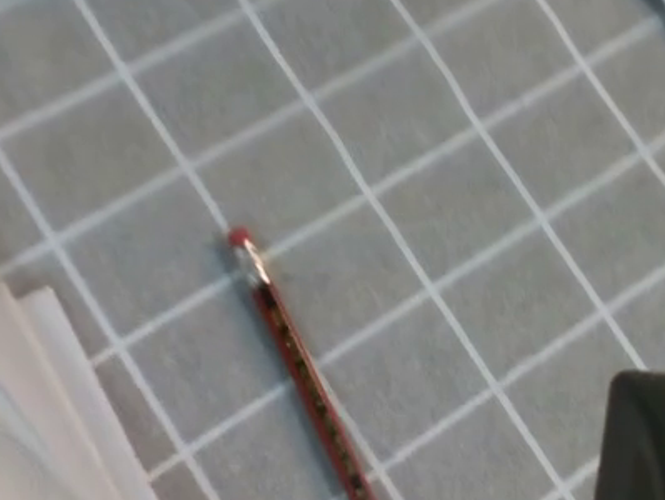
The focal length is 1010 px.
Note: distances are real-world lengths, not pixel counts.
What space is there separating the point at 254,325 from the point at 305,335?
1.7 cm

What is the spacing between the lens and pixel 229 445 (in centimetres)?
31.0

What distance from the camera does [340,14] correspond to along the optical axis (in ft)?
1.149

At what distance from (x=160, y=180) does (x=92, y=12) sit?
0.062 metres

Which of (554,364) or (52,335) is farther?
(554,364)

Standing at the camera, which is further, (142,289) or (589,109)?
(589,109)

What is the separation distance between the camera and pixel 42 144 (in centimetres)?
31.8

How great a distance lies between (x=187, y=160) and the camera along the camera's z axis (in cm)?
32.6

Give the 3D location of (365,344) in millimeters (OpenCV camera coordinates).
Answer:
(11, 30, 326)

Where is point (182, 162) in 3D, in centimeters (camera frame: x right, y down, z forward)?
(-4.9, -2.8, 32.6)

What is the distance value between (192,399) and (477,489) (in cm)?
9.5

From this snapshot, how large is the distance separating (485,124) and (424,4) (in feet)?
0.159

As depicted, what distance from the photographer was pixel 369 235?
334mm

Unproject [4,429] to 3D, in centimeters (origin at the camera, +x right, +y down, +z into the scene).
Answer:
(-9.0, 4.9, 27.7)

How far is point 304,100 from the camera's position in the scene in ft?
1.114

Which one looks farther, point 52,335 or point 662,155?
point 662,155

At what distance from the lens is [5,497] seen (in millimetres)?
272

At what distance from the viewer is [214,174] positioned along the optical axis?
32.7cm

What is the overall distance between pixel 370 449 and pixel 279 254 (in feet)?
0.224

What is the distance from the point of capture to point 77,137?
1.052 ft

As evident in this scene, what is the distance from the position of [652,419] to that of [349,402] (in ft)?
0.733
